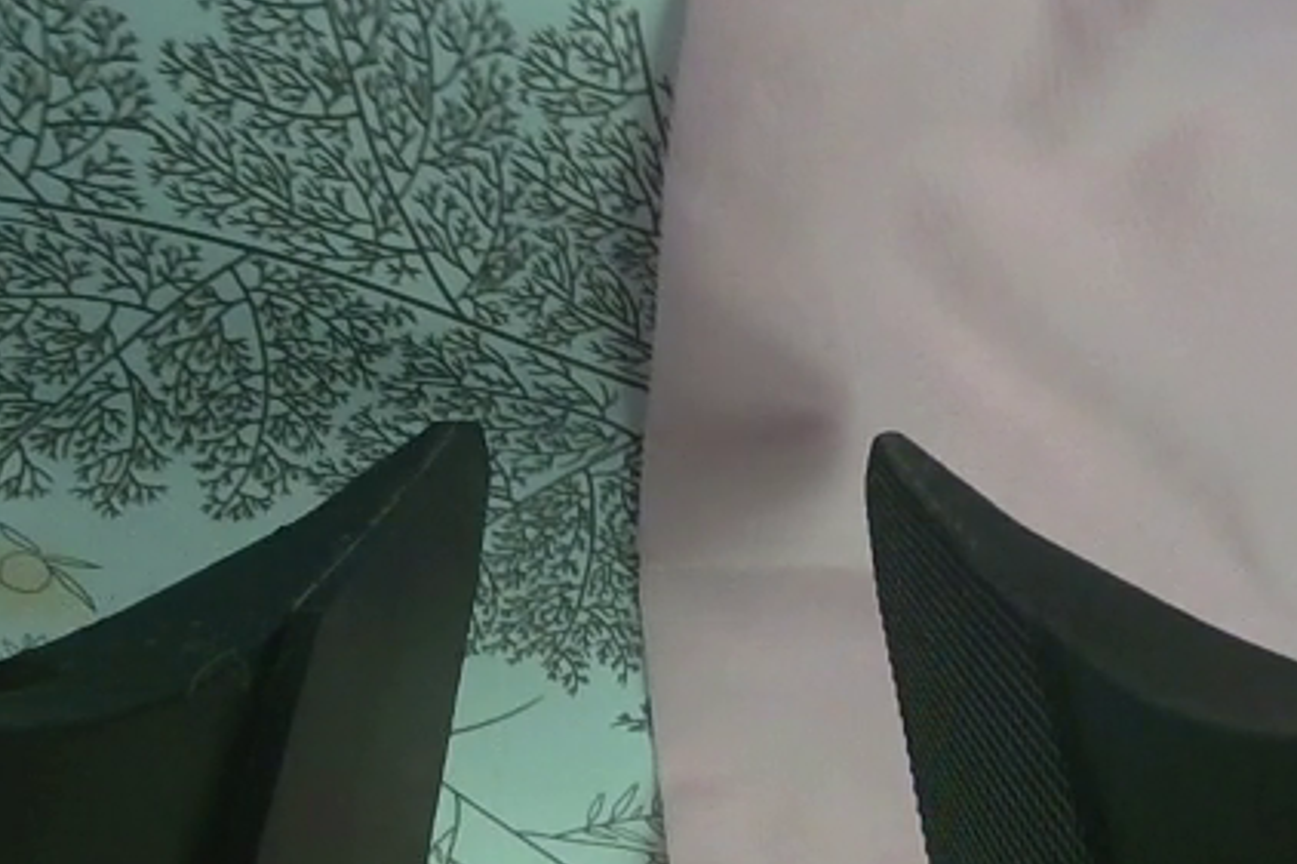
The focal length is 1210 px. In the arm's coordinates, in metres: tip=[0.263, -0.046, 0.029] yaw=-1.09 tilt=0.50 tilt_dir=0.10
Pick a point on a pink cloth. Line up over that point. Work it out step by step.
Pink cloth: pixel (1181, 69)
Going straight down, the gripper lands at: (643, 397)
Gap right in the image: about 0.071 m
Gap up in the image: about 0.043 m
Image right, in the arm's axes = (cos(yaw), sin(yaw)) = (cos(-1.09), sin(-1.09)) = (0.462, -0.887)
Image up, in the arm's axes = (-sin(yaw), cos(yaw)) = (0.887, 0.462)
Move = gap right * image right + gap up * image up = 0.071 * (0.462, -0.887) + 0.043 * (0.887, 0.462) = (0.071, -0.043) m
New position = tip + move = (0.263, -0.046) + (0.071, -0.043) = (0.334, -0.089) m
Length of the move = sqrt(0.071^2 + (-0.043)^2) = 0.083 m
Lined up already (within 0.02 m)? 0.083 >= 0.02, so no
